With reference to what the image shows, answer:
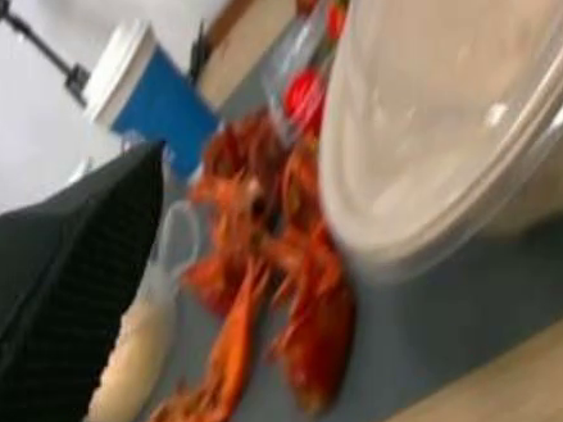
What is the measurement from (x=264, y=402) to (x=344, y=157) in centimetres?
15.0

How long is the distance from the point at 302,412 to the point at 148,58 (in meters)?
0.343

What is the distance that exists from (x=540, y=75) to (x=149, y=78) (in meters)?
0.467

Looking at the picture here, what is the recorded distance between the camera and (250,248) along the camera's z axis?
0.382m

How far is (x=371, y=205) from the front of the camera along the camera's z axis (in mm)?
183

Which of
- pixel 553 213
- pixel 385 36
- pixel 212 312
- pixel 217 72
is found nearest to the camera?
pixel 553 213

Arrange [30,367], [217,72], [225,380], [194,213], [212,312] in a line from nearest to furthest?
1. [30,367]
2. [225,380]
3. [212,312]
4. [194,213]
5. [217,72]

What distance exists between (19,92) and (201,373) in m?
0.829

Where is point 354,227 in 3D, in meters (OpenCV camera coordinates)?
(0.022, 0.004, 0.185)

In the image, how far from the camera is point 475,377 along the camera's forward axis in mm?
212

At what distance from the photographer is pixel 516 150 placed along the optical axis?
0.138 m

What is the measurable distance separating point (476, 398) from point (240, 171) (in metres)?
0.315

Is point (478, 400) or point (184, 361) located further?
point (184, 361)

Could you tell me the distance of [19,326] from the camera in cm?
8.1

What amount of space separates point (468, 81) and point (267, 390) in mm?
172

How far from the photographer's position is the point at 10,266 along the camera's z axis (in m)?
0.088

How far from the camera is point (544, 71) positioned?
135 mm

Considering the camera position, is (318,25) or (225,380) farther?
(318,25)

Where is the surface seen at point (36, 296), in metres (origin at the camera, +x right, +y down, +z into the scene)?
(-0.031, 0.008, 0.085)

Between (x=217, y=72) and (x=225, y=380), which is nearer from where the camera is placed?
(x=225, y=380)

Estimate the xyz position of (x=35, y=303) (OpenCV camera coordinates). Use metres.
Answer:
(-0.031, 0.008, 0.084)

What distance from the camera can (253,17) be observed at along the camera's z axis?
785mm

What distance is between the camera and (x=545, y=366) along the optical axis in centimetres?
18.8
